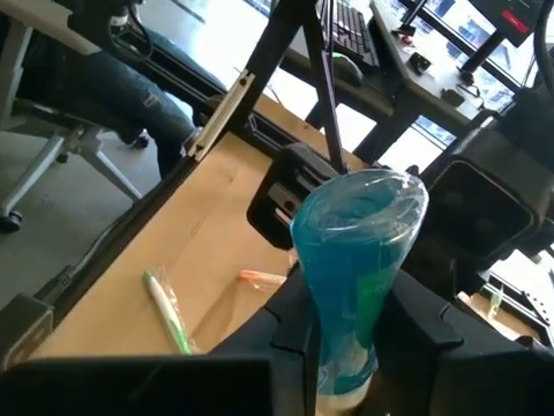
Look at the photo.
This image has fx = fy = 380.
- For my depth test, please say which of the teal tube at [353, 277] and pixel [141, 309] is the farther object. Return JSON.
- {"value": "pixel [141, 309]"}
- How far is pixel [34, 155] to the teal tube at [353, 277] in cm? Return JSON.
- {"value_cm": 155}
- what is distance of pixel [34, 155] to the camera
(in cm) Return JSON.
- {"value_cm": 136}
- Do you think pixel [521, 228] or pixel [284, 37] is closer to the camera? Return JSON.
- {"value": "pixel [521, 228]"}
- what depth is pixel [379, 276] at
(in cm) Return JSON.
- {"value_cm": 8}
